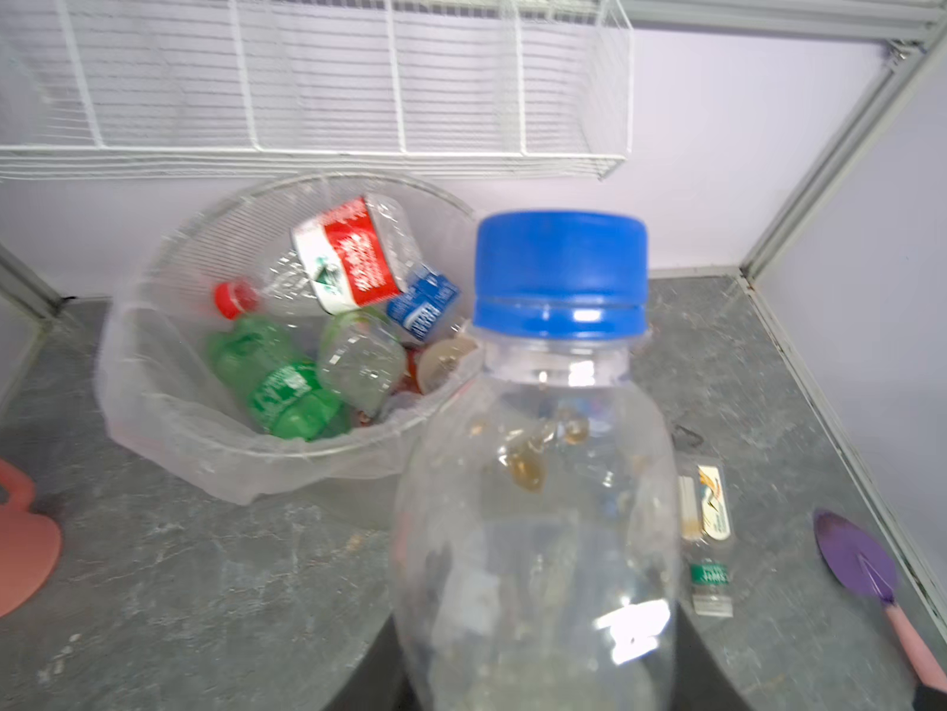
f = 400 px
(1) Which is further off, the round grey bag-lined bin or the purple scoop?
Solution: The purple scoop
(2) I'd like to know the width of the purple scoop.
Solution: 7.1 centimetres
